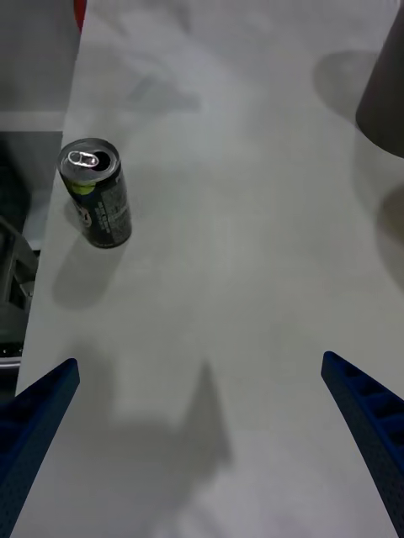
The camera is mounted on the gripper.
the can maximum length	108 mm
